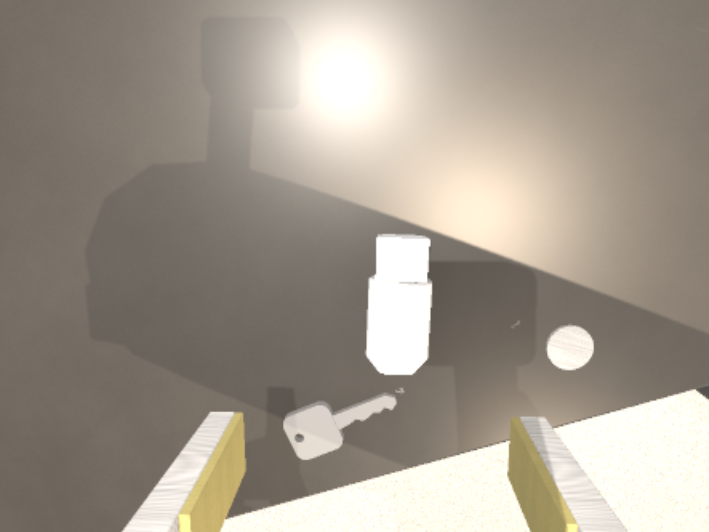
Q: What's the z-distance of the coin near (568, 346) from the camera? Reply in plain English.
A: Maybe 20.6 cm.
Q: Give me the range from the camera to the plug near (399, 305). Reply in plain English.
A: Close to 19.4 cm.
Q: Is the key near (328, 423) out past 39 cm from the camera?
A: no
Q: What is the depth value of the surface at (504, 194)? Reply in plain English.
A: Looks like 19.7 cm.
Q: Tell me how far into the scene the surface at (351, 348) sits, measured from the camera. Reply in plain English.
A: It's about 21.3 cm away.
